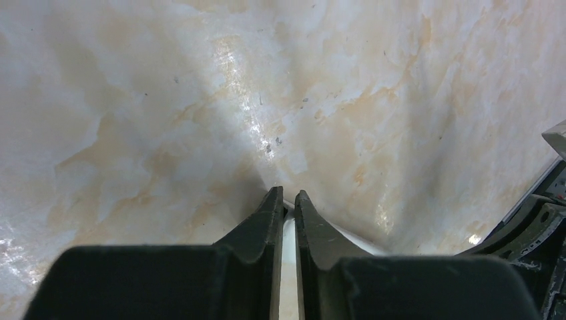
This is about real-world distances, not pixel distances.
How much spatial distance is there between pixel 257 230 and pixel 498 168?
346mm

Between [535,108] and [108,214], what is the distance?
442 mm

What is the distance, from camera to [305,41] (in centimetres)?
15.5

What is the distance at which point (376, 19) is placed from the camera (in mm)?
178

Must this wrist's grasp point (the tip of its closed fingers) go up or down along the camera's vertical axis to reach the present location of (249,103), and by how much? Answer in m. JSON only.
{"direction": "up", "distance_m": 0.048}

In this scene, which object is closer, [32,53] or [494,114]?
[32,53]

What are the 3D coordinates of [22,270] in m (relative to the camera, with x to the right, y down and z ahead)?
(-0.105, 0.044, 0.113)

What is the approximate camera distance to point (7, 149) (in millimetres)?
102

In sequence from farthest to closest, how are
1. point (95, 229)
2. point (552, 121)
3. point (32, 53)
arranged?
point (552, 121), point (95, 229), point (32, 53)

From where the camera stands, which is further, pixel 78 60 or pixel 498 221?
pixel 498 221

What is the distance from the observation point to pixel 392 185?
228mm

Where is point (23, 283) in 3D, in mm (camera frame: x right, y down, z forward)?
(-106, 50, 115)

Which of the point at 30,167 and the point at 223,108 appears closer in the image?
the point at 30,167

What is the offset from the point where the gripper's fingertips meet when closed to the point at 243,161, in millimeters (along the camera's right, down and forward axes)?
(-24, -18, 4)

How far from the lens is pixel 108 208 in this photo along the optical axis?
0.407 feet

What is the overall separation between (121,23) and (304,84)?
0.091m

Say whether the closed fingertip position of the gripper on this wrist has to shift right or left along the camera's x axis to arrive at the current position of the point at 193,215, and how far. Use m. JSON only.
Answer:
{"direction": "left", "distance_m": 0.048}

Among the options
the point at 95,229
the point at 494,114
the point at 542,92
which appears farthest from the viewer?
the point at 542,92

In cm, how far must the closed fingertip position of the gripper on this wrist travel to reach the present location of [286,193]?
2.5

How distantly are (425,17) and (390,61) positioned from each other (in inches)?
1.78

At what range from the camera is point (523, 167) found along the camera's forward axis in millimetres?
369

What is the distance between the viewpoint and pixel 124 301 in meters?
0.030

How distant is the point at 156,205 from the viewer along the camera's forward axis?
135 millimetres

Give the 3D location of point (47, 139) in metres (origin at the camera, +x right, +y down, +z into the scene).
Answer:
(-0.090, -0.008, 0.107)

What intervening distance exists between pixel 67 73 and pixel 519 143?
432 millimetres

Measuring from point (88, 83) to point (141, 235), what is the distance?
0.070 metres

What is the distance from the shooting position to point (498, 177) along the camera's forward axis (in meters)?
0.334
